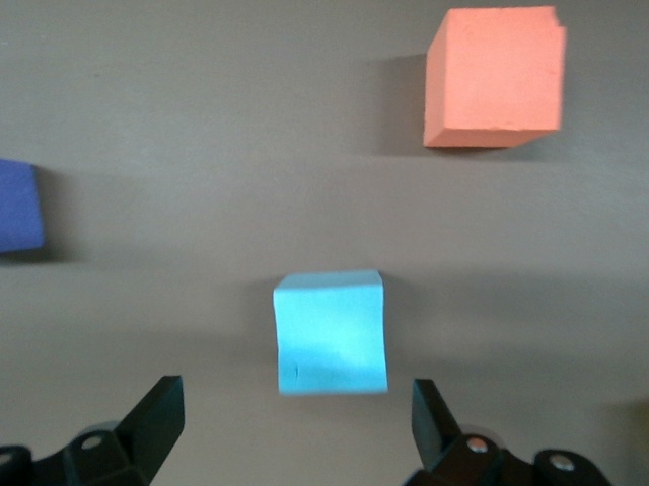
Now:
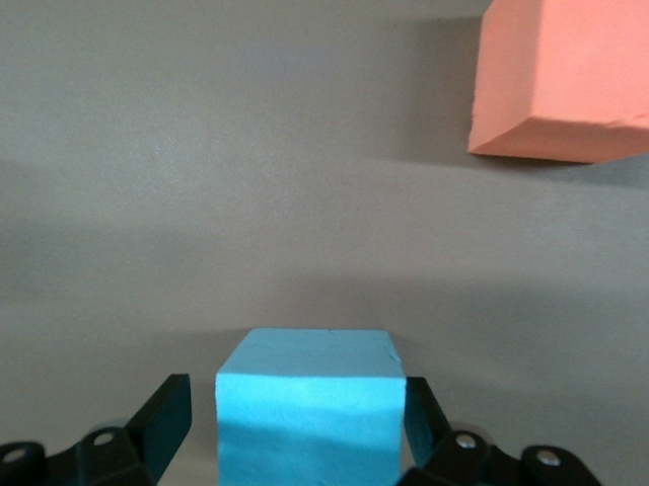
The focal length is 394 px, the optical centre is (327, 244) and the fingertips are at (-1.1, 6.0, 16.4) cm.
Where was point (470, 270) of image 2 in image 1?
[431, 225]
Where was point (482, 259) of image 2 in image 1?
[438, 217]
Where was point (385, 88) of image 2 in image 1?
[365, 106]
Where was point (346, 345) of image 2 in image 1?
[350, 277]
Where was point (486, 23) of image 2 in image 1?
[428, 59]
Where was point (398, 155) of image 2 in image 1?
[376, 151]
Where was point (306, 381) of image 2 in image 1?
[326, 293]
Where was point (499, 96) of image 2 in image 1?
[434, 111]
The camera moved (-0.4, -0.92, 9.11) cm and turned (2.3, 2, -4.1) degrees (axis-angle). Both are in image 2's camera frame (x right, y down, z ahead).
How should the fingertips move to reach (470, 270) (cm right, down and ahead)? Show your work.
Match in image 1: (431, 225)
Lens distortion: small
Without the rotation = (431, 225) rotated by (-2.3, -2, 4.1) degrees = (417, 248)
Disparity in x = 417 - 470 = -53 px
Pixels from centre = 417 - 327 = 90 px
Depth = (focal length * move right - pixels from centre * move ahead) / disparity = (394 * (-0.4) - 90 * 9.11) / (-53) = (-157.6 - 819.9) / (-53) = -977.5 / (-53) = 18.4 cm
Right of the camera = (x - centre x) * depth / focal length = (470 - 327) * 18.4 / 394 = 6.7 cm
Down from the camera = (y - centre y) * depth / focal length = (270 - 244) * 18.4 / 394 = 1.2 cm
Offset = (right, down, depth) - fingertips = (6.7, 1.2, 18.4) - (-1.1, 6.0, 16.4) = (7.8, -4.8, 2.0) cm
Between the fingers? no
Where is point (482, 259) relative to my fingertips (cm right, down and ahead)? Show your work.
Match in image 1: (438, 217)
Lens distortion: small
Without the rotation = (438, 217) rotated by (-2.3, -2, 4.1) degrees = (424, 240)
Disparity in x = 424 - 482 = -58 px
Pixels from centre = 424 - 327 = 97 px
Depth = (focal length * move right - pixels from centre * move ahead) / disparity = (394 * (-0.4) - 97 * 9.11) / (-58) = (-157.6 - 883.67) / (-58) = -1041.27 / (-58) = 18.0 cm
Right of the camera = (x - centre x) * depth / focal length = (482 - 327) * 18.0 / 394 = 7.1 cm
Down from the camera = (y - centre y) * depth / focal length = (259 - 244) * 18.0 / 394 = 0.7 cm
Offset = (right, down, depth) - fingertips = (7.1, 0.7, 18.0) - (-1.1, 6.0, 16.4) = (8.2, -5.3, 1.6) cm
Between the fingers? no
